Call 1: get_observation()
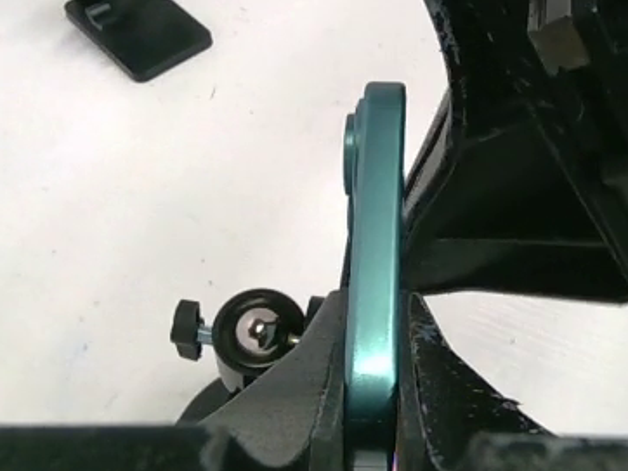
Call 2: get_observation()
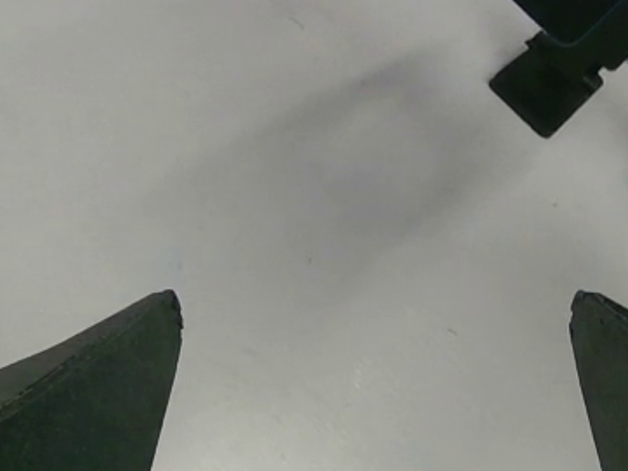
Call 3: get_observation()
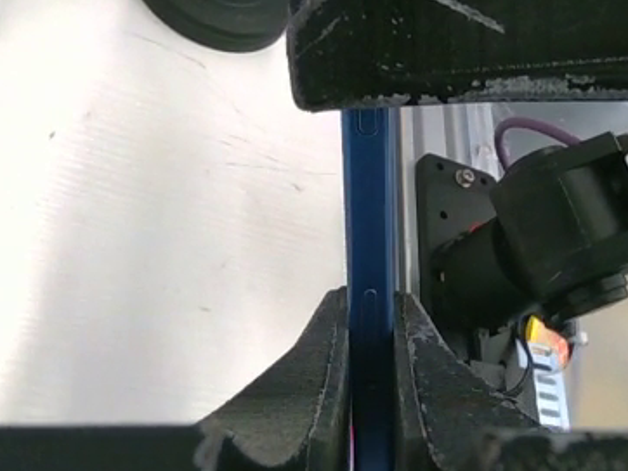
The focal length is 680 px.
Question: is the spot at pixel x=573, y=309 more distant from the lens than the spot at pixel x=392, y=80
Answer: Yes.

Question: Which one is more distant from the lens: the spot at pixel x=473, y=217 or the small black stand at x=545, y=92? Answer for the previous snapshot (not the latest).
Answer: small black stand at x=545, y=92

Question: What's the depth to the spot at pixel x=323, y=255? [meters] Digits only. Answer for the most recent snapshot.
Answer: 0.420

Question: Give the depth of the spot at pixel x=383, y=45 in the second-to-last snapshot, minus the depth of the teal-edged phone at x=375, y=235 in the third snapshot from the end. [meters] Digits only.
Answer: 0.418

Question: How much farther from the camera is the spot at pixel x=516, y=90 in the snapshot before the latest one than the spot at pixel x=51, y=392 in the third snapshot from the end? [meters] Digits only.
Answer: 0.174

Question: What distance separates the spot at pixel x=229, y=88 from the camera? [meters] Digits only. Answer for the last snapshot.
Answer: 0.438

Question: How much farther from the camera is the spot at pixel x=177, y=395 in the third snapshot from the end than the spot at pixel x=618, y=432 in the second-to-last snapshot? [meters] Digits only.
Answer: 0.255

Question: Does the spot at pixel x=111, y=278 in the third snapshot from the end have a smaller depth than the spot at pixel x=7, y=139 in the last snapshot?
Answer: No.

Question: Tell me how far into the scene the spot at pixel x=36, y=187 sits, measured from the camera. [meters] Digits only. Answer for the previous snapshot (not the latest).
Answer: 0.390

